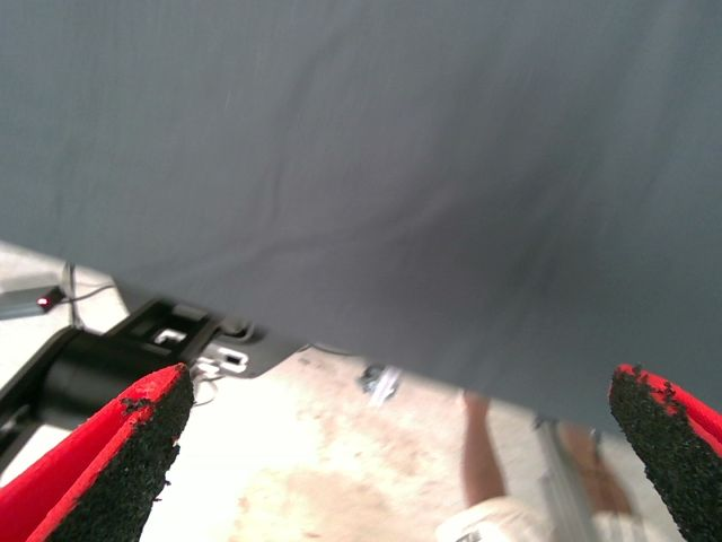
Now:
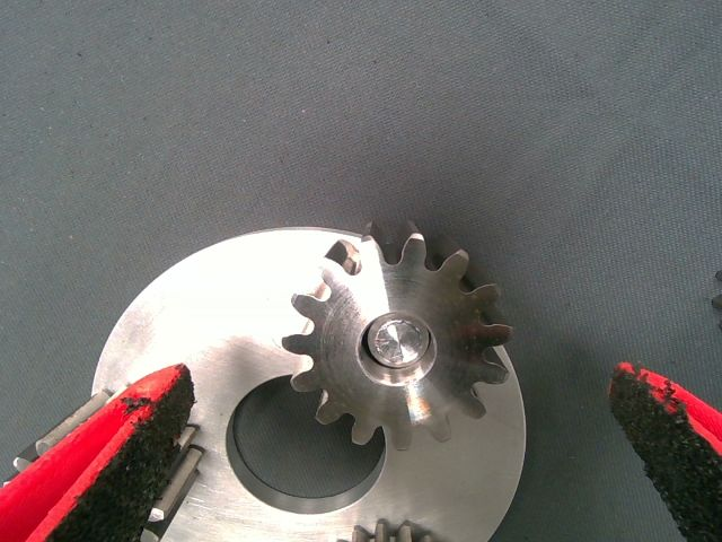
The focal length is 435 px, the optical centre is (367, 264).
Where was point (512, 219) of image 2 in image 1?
out of view
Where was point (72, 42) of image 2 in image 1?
out of view
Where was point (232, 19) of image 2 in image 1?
out of view
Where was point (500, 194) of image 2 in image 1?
out of view
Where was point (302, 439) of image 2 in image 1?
out of view
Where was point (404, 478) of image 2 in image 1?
out of view
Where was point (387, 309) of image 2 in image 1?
out of view
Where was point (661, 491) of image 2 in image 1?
on the gripper
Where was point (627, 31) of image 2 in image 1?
out of view
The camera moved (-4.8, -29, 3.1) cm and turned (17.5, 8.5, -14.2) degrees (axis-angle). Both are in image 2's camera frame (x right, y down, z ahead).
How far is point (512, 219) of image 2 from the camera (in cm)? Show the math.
In image 1: out of view, so can't triangulate
Estimated depth ~ 12.6 cm
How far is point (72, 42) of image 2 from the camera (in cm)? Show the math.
In image 1: out of view, so can't triangulate
Estimated depth ~ 11.9 cm
